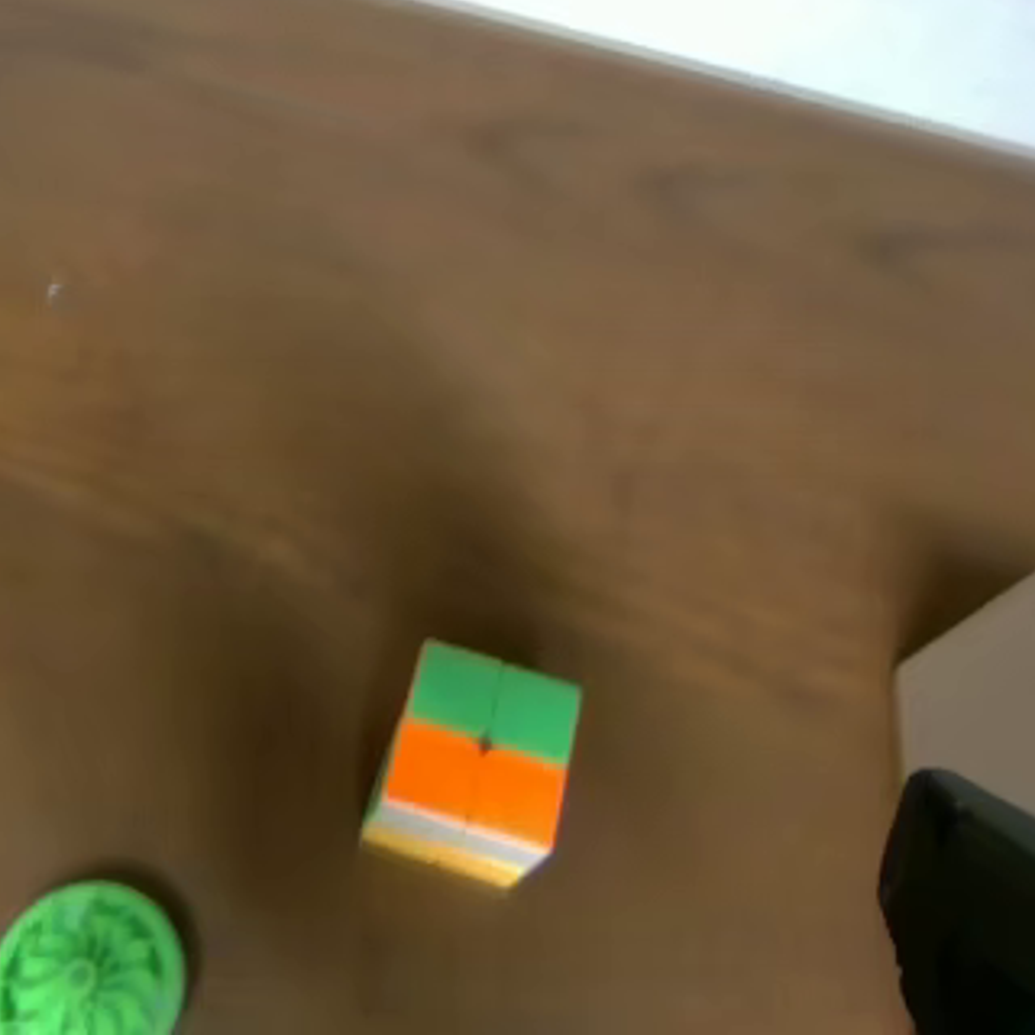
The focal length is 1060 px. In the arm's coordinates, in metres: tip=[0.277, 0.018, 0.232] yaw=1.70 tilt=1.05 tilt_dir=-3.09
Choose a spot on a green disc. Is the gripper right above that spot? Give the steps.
Green disc: pixel (85, 971)
Where the gripper would land: below the image
Error right in the image ≈ -0.048 m
Error up in the image ≈ 0.013 m
Image right, in the arm's axes = (cos(yaw), sin(yaw)) = (cos(1.70), sin(1.70)) = (-0.129, 0.992)
Image up, in the arm's axes = (-sin(yaw), cos(yaw)) = (-0.992, -0.129)
Move = error right × image right + error up × image up = -0.048 × (-0.129, 0.992) + 0.013 × (-0.992, -0.129) = (-0.007, -0.049) m
Target = tip + move = (0.277, 0.018) + (-0.007, -0.049) = (0.270, -0.031) m
Distance to move = √((-0.007)² + (-0.049)²) = 0.049 m
Lined up (within 0.02 m)? 0.049 ≥ 0.02, so no
